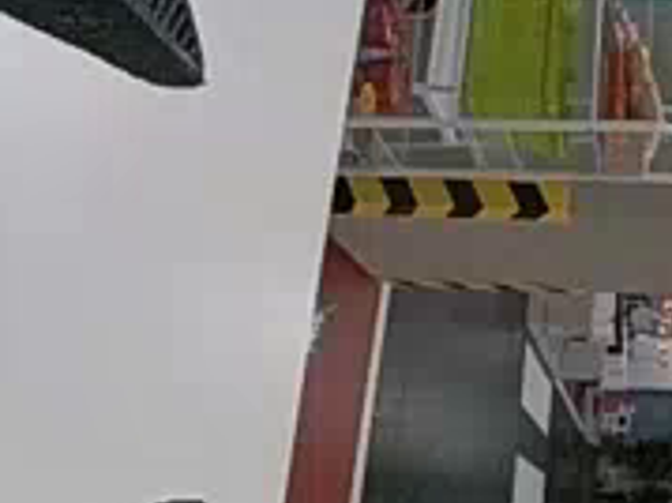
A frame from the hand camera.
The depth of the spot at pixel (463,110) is 1.72 meters.
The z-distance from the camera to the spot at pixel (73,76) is 0.39 meters.
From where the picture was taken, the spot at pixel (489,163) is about 2.01 meters away.
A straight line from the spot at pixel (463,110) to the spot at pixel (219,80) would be 1.29 meters long.
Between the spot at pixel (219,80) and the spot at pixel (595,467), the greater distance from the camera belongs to the spot at pixel (595,467).
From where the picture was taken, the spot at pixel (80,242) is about 0.39 meters away.
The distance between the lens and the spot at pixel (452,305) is 4.26 meters.
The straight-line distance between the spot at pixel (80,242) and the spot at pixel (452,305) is 3.95 meters.
